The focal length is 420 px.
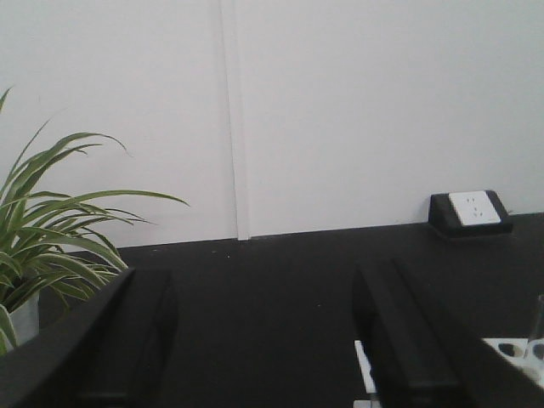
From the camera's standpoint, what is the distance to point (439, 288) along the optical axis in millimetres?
727

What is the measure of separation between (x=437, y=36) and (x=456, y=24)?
0.044 m

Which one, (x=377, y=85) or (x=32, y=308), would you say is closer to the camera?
(x=32, y=308)

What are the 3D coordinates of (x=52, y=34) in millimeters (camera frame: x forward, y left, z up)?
(768, 384, 274)

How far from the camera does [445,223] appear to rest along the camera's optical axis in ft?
2.976

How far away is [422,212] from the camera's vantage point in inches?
38.43

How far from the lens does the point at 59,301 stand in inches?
28.56

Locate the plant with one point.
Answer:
(51, 246)

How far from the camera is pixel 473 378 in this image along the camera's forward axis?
0.223 feet

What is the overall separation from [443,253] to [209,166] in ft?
1.657

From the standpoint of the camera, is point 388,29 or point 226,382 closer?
point 226,382

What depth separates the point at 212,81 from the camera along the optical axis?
826mm

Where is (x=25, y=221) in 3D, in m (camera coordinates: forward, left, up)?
(0.506, 0.285, -0.044)

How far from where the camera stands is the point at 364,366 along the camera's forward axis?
1.816 feet

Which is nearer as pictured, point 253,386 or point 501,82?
point 253,386

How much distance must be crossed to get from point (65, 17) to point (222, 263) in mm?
540

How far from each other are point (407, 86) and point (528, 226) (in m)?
0.421

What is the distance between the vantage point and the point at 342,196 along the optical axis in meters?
0.940
